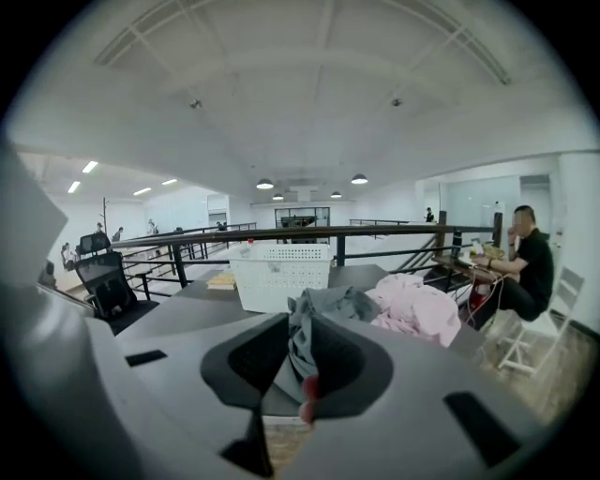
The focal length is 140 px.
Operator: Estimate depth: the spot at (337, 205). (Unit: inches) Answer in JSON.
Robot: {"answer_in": 274.3}
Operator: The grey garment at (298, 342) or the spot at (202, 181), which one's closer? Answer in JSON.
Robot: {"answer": "grey garment at (298, 342)"}
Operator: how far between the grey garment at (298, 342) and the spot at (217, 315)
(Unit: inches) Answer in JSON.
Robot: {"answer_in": 15.3}
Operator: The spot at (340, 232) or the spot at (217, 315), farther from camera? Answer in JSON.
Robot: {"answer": "spot at (340, 232)"}
